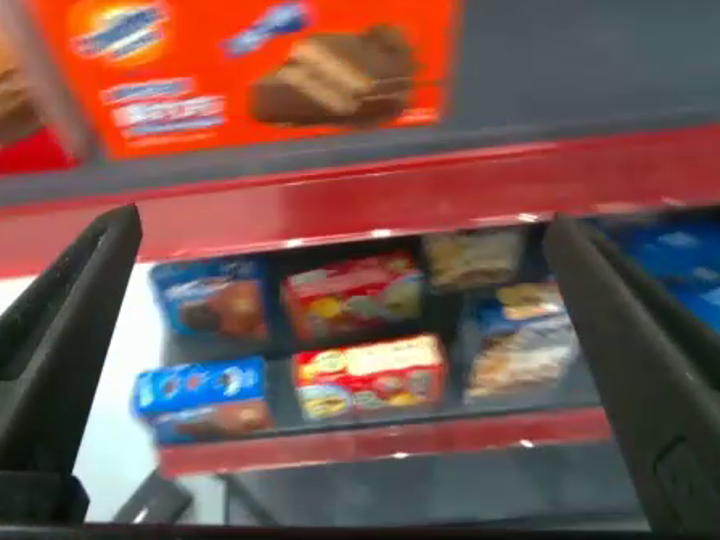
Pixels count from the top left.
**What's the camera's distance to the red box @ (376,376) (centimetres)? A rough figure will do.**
About 57 cm from the camera.

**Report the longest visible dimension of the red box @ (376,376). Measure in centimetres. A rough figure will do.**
Roughly 16 cm at its longest.

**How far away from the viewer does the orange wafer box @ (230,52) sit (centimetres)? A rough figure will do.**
Maybe 25 cm.

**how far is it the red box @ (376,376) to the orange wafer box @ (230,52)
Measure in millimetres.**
About 407 mm, straight-line.

